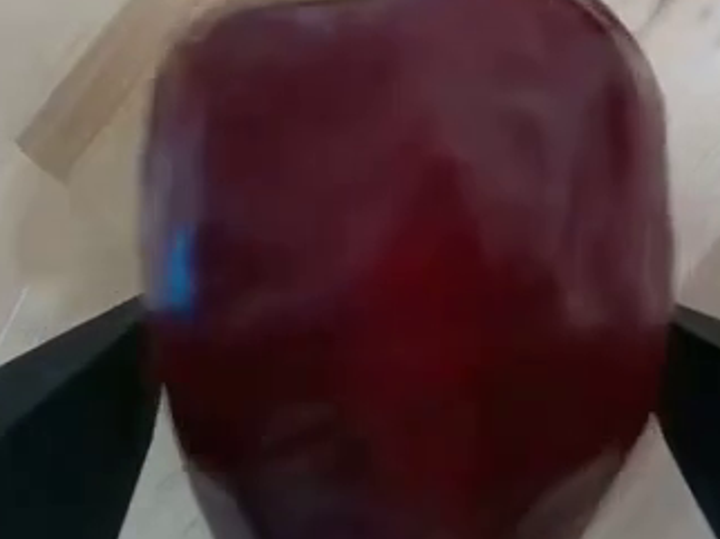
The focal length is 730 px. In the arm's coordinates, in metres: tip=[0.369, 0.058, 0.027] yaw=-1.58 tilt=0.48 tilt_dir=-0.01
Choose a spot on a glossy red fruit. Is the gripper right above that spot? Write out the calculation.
Glossy red fruit: pixel (410, 224)
Where the gripper would land: (406, 327)
Error right in the image ≈ -0.003 m
Error up in the image ≈ 0.012 m
Image right, in the arm's axes = (cos(yaw), sin(yaw)) = (cos(-1.58), sin(-1.58)) = (-0.009, -1.000)
Image up, in the arm's axes = (-sin(yaw), cos(yaw)) = (1.000, -0.009)
Move = error right × image right + error up × image up = -0.003 × (-0.009, -1.000) + 0.012 × (1.000, -0.009) = (0.012, 0.003) m
Goal = tip + move = (0.369, 0.058) + (0.012, 0.003) = (0.381, 0.061) m
Distance to move = √(0.012² + 0.003²) = 0.012 m
Lined up (within 0.02 m)? 0.012 < 0.02, so yes
